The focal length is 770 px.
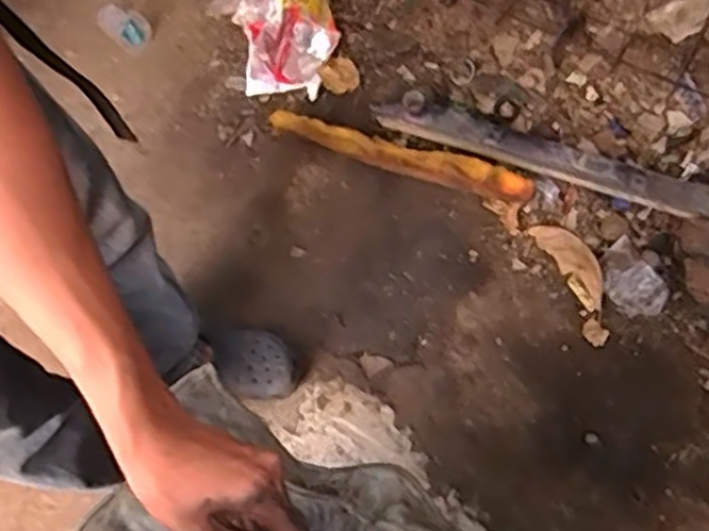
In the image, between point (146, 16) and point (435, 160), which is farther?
point (146, 16)

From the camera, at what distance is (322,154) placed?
4.009ft

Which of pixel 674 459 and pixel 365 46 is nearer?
pixel 674 459

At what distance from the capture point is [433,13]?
1200 millimetres

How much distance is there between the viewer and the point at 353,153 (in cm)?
116.2

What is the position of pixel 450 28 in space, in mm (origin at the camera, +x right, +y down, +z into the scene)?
(149, -363, 1188)

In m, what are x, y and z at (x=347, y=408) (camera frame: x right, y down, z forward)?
(-0.010, 0.209, 1.116)

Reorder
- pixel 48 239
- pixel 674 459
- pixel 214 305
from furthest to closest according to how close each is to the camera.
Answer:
pixel 214 305 > pixel 674 459 > pixel 48 239

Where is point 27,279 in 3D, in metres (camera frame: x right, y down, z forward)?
(-0.179, 0.008, 0.440)

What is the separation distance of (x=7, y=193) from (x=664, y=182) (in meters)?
0.87

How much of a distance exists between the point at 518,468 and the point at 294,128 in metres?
0.61

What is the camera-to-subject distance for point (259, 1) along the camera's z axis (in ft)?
4.36

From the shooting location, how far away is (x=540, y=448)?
3.459 feet

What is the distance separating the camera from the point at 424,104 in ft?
3.73

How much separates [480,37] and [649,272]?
1.429 feet

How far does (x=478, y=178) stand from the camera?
111.1cm

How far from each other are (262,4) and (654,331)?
2.706 ft

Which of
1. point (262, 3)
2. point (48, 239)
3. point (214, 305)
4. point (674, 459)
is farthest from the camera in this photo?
point (262, 3)

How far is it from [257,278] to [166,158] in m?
0.26

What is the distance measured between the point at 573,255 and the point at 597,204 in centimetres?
9.2

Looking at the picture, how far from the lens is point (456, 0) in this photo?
1179 millimetres

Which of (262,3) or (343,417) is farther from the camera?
(262,3)

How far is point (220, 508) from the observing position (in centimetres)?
45.4
